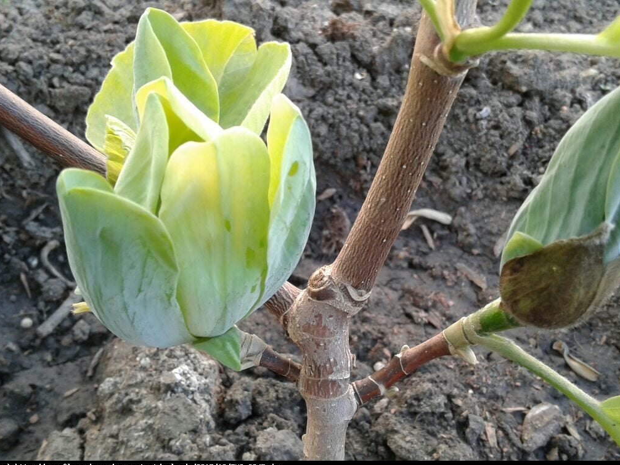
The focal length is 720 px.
Q1. So which is further, pixel (228, 80) or the blue-green outer petal seen at (120, 261)?
A1. pixel (228, 80)

Q2. How distant is the pale green petal seen at (219, 227) from the blue-green outer petal seen at (120, 261)? I need it in inches. Leave out the unit.
A2. 1.0

Q3. Guess how far the pale green petal seen at (219, 227) is from the lens. I need it in inches. Leave out the unit.
A3. 7.1

Q4. If you stretched a string from pixel (127, 285) straight to the magnolia flower bud seen at (190, 185), how long would it be? I need it in inches. Leave out the unit.
A4. 1.3

